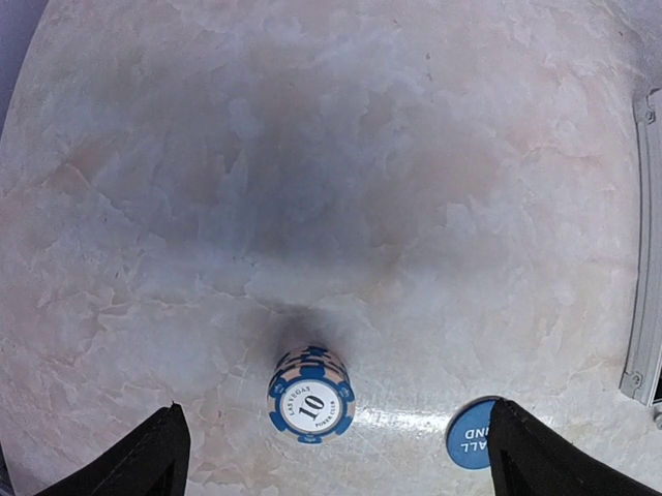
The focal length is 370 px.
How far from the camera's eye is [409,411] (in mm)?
188

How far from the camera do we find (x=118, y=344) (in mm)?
188

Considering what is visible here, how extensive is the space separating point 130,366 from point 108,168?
11.8cm

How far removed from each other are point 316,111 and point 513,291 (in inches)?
5.76

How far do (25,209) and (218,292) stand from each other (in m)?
0.157

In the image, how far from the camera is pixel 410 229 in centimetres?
18.6

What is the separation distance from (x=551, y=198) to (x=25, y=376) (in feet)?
1.225

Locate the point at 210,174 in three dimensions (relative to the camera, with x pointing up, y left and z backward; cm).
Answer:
(4.0, 6.5, -18.5)

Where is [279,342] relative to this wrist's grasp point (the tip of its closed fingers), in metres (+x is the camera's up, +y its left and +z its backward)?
(0.001, 0.029, -0.093)

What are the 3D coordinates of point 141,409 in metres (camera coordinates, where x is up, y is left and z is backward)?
(-0.099, 0.118, -0.190)

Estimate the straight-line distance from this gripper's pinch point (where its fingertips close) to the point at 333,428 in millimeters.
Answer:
68

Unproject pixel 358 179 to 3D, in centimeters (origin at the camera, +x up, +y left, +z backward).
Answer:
(3.6, -1.3, -18.5)

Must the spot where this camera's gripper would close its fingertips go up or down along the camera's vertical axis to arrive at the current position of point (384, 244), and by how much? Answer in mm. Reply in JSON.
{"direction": "up", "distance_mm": 53}

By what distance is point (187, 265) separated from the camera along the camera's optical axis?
0.612 feet

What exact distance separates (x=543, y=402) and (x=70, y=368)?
0.998 feet

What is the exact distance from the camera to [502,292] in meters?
0.186

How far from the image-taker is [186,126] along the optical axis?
18.5 centimetres

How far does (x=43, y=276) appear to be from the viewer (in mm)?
188

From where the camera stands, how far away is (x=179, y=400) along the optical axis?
0.189m

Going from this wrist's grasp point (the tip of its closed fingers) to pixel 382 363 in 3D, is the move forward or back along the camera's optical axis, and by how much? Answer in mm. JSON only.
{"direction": "forward", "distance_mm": 93}

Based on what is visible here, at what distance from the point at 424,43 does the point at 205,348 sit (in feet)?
0.694

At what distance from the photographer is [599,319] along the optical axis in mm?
187
